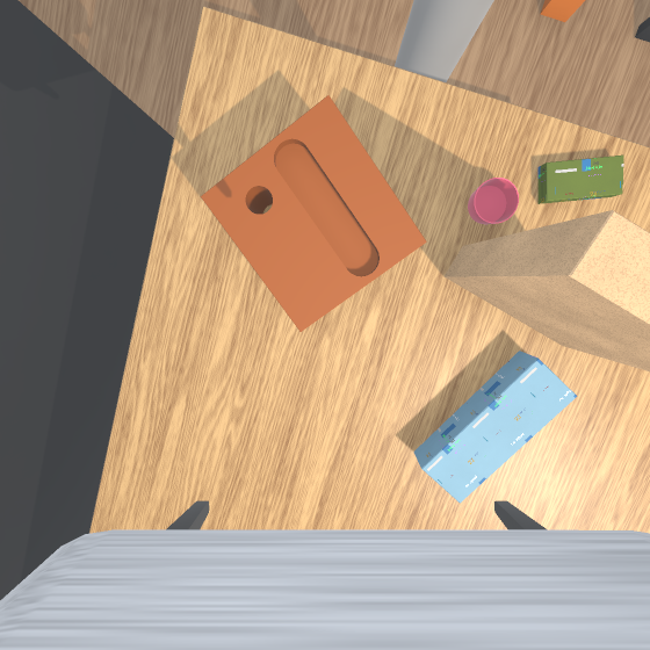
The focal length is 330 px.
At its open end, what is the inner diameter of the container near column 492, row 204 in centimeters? 4.5 centimetres.
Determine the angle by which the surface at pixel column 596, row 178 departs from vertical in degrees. 90 deg.
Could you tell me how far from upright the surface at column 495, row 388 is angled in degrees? 0 deg.
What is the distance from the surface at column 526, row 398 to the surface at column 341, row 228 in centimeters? 27.6 centimetres.
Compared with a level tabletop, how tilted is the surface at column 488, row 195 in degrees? 0 deg.
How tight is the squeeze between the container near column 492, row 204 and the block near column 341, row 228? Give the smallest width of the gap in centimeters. 7.6 centimetres.
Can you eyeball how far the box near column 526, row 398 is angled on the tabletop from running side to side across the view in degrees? 47 deg.
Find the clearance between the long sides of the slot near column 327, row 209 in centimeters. 3.4 centimetres.
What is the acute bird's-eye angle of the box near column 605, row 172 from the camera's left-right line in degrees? 5 deg.
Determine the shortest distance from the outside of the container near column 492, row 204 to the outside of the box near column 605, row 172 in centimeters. 3.4 centimetres.
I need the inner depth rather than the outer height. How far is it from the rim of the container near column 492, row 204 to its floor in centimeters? 1.9 centimetres.
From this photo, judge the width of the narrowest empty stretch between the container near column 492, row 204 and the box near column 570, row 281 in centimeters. 2.8 centimetres.
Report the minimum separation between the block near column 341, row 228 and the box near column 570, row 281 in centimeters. 5.3 centimetres.
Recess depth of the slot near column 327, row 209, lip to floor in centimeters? 1.0 centimetres.
